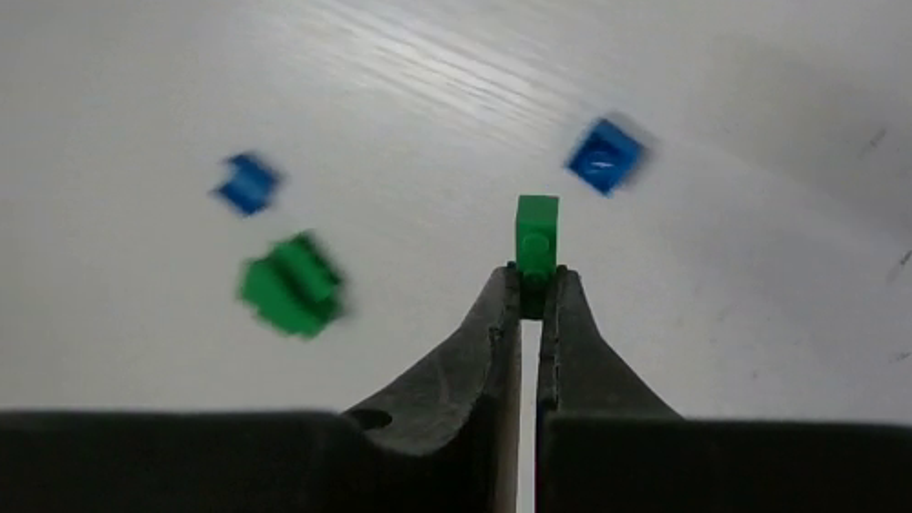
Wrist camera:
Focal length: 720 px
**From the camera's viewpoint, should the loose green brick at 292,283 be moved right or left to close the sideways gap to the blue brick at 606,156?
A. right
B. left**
A.

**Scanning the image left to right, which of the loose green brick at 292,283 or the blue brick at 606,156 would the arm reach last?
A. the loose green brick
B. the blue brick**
B.

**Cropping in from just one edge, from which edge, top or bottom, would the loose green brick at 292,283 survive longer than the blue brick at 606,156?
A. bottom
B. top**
B.

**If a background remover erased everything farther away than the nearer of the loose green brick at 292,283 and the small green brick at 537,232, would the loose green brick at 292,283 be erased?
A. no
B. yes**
B.

